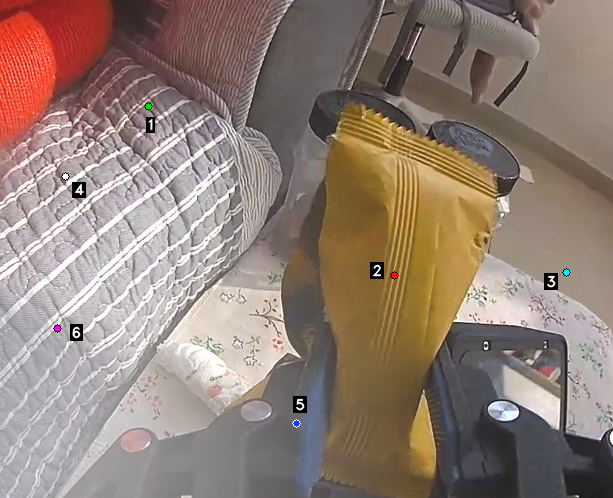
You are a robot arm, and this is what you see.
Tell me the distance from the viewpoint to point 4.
About 22.1 cm
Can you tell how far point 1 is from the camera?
About 27.4 cm
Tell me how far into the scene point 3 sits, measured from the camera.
About 95.2 cm
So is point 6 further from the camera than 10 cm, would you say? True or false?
True
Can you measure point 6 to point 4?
About 9.4 cm
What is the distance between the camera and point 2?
About 9.2 cm
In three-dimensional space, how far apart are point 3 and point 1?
About 109.4 cm
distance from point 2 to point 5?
About 4.1 cm
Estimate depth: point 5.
About 7.6 cm
